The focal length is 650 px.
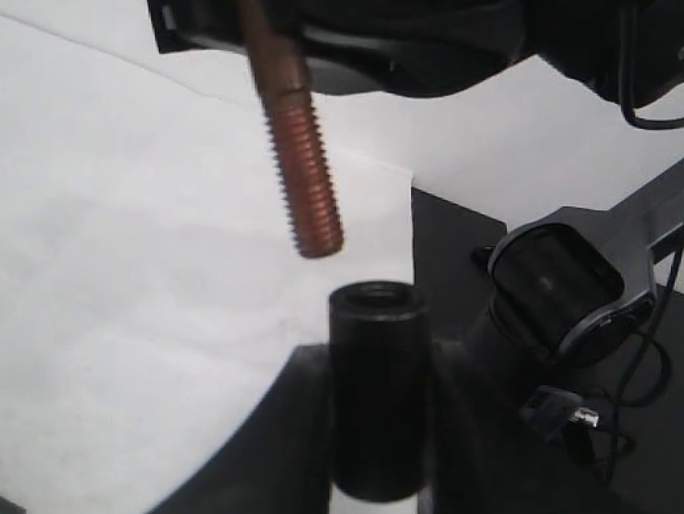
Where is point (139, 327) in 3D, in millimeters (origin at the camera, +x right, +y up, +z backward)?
(-139, -48, -462)

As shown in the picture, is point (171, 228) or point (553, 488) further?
point (171, 228)

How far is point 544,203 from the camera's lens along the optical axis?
29.03 inches

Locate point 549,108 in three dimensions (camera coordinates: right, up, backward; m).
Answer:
(0.219, 0.156, -0.667)

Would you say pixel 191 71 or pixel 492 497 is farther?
pixel 191 71

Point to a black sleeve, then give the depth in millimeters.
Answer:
(378, 388), 103 millimeters

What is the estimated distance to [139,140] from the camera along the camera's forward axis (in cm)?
62.4

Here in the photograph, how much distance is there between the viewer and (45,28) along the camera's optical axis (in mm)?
701

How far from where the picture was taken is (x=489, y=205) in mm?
749

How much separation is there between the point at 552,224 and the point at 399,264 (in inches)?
8.00

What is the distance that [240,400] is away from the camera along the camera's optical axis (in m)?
0.448

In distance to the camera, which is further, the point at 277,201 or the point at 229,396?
the point at 277,201

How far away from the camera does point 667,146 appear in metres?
0.677

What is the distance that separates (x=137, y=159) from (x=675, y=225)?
0.450 metres

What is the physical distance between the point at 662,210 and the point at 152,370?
0.347 metres

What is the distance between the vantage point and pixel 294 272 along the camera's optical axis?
22.07 inches

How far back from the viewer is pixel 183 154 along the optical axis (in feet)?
2.076

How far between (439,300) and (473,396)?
1.674ft
